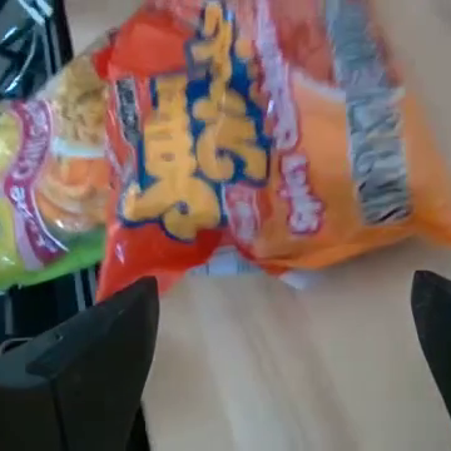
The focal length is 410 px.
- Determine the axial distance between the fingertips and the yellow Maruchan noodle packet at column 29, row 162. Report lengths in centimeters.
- 8.1 cm
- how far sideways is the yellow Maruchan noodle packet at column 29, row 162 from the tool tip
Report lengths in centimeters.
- 10.5 cm to the left
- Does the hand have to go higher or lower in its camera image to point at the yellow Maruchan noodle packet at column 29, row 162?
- Up
